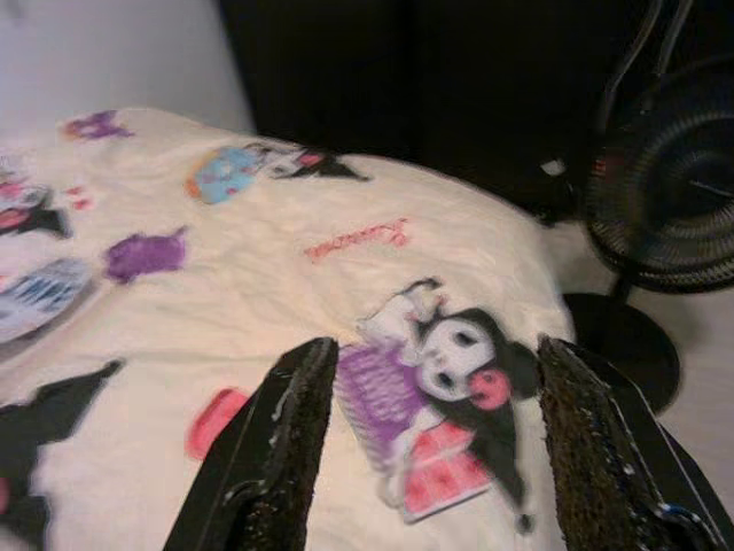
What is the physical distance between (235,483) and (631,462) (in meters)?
0.060

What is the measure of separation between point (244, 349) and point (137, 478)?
0.150 meters

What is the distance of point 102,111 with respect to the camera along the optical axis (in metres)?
0.892

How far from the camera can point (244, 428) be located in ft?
0.257

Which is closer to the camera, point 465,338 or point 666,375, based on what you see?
point 465,338

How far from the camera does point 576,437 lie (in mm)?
87

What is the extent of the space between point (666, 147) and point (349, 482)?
2.057 ft

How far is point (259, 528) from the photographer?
0.066 metres

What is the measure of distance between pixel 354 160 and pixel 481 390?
0.429 meters

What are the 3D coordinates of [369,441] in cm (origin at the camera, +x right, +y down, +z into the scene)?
(-0.2, 15.4, 43.2)

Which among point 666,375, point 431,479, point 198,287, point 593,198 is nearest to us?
point 431,479

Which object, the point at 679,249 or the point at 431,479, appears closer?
the point at 431,479

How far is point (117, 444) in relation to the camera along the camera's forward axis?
0.421 metres

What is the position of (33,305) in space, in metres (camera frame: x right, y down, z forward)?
(-0.392, 0.035, 0.537)

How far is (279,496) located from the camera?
0.072 metres

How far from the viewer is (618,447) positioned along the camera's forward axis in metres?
0.075

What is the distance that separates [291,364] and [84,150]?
2.817 feet

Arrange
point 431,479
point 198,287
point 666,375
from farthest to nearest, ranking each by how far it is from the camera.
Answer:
point 666,375 → point 198,287 → point 431,479

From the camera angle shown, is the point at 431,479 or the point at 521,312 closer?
the point at 431,479

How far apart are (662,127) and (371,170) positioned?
418 mm

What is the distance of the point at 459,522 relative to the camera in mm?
390

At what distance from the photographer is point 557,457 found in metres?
0.098

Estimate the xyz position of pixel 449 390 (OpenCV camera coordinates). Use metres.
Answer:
(0.076, 0.114, 0.460)
